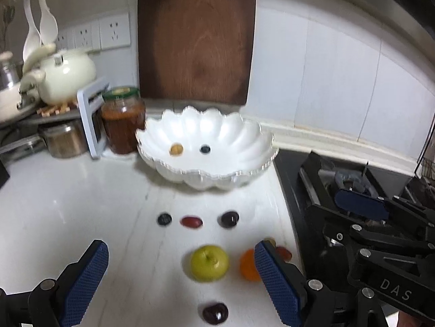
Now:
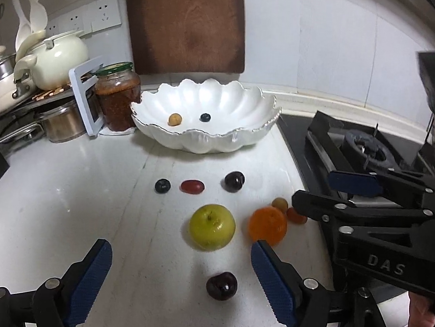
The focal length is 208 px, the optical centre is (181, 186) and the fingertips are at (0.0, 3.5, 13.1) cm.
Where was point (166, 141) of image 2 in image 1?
[168, 175]
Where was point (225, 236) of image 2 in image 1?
[220, 273]
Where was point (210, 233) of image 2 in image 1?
[208, 270]
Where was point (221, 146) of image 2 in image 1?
[220, 185]
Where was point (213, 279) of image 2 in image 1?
[209, 308]
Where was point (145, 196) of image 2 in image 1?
[148, 228]
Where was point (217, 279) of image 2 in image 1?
[212, 308]
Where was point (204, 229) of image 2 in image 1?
[203, 267]
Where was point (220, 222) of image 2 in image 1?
[217, 261]
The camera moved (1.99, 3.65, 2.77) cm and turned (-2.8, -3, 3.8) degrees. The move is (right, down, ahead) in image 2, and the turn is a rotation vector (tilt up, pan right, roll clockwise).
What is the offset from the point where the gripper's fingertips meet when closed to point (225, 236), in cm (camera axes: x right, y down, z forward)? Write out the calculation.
Match in image 1: (220, 273)
Lens distortion: too large to triangulate
Depth ≈ 19.7 cm
Right of the camera ≈ 4.4 cm
Down from the camera ≈ 5.0 cm
From the fingertips = (right, down, depth) - fingertips = (4.4, 5.0, 19.7) - (0.0, 3.5, 13.1) = (4.4, 1.5, 6.6) cm
Between the fingers? no
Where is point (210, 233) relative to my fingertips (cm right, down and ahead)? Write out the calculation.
Match in image 1: (208, 270)
Lens distortion: too large to triangulate
Depth ≈ 19.6 cm
Right of the camera ≈ 2.8 cm
Down from the camera ≈ 4.6 cm
From the fingertips = (right, down, depth) - fingertips = (2.8, 4.6, 19.6) - (0.0, 3.5, 13.1) = (2.8, 1.1, 6.5) cm
Between the fingers? no
